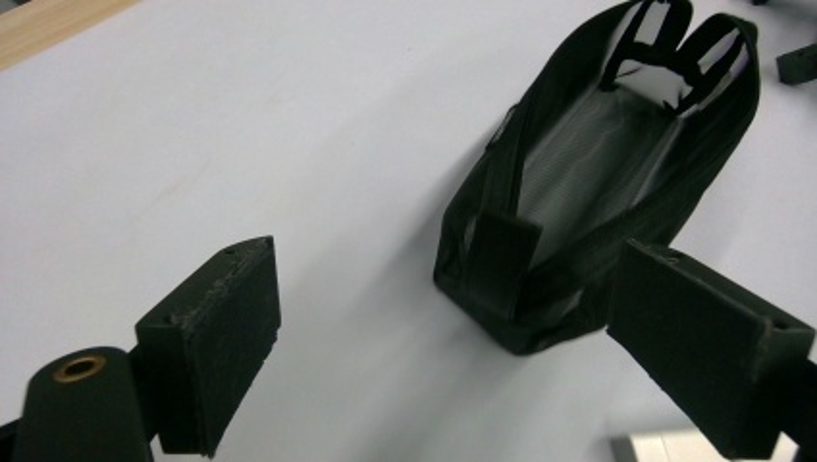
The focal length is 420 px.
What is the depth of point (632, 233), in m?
0.14
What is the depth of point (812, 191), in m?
0.24
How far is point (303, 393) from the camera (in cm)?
17.4
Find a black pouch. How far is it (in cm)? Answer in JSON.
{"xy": [611, 147], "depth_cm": 24.7}
